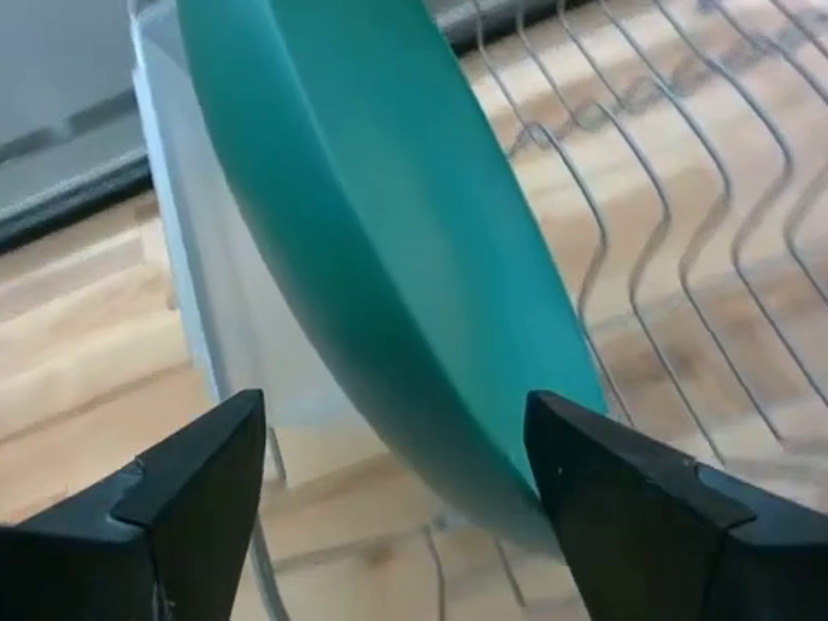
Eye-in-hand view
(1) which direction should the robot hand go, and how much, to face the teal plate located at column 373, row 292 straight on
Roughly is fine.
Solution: Left 1 centimetre and up 3 centimetres.
